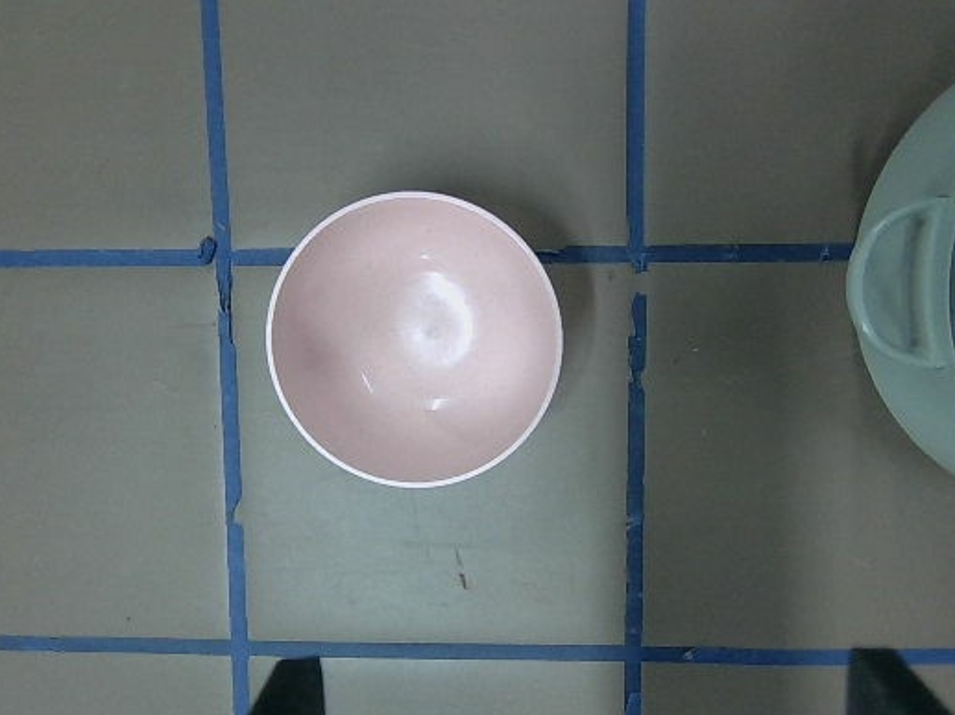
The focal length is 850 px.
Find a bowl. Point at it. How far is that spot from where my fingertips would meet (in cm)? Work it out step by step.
Where the fingertips would meet: at (579, 675), depth ~ 16.0 cm
Bowl: at (416, 318), depth ~ 48.9 cm
Ahead = object depth - fingertip depth = 48.9 - 16.0 = 32.9 cm
Right of the fingertips ~ -6.9 cm
Down from the fingertips ~ -8.4 cm
Distance = sqrt(ahead**2 + right**2 + down**2) = sqrt(32.9**2 + (-6.9)**2 + (-8.4)**2) = 34.6 cm
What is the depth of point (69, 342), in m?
0.506
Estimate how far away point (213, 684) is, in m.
0.527
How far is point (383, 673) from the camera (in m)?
0.521
